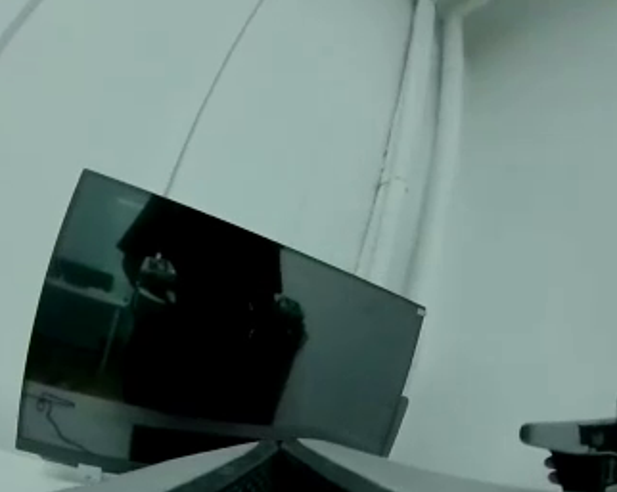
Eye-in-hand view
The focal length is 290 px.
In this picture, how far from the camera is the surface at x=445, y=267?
Around 105.6 cm

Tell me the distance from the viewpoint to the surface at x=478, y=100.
Around 122.6 cm

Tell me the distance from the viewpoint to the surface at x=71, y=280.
Around 27.9 cm

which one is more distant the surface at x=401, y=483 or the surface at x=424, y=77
The surface at x=424, y=77

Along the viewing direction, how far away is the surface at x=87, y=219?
Around 29.6 cm

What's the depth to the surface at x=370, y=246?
Around 78.0 cm

